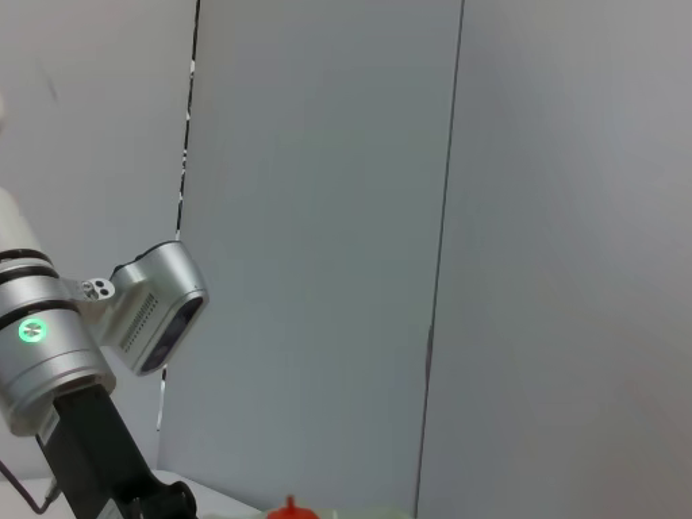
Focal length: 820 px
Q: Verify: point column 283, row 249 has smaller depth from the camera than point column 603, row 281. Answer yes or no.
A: no
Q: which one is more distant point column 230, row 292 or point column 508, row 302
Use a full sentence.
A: Between point column 230, row 292 and point column 508, row 302, the more distant from the lens is point column 230, row 292.
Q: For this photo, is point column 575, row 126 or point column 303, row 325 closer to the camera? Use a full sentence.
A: Between point column 575, row 126 and point column 303, row 325, the one that comes first in depth is point column 575, row 126.
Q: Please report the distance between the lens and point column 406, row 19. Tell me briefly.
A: The depth of point column 406, row 19 is 32.5 in.
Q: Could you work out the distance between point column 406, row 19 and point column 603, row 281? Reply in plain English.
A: Straight-line distance, point column 406, row 19 to point column 603, row 281: 13.6 in.
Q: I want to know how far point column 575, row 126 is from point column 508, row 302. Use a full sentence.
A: As the crow flies, point column 575, row 126 to point column 508, row 302 is 6.2 in.
